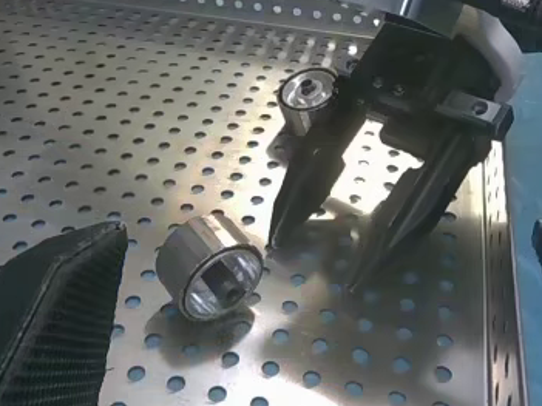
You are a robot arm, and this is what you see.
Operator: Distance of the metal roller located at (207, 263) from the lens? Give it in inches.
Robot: 8.4in
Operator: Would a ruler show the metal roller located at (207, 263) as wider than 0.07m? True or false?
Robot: false
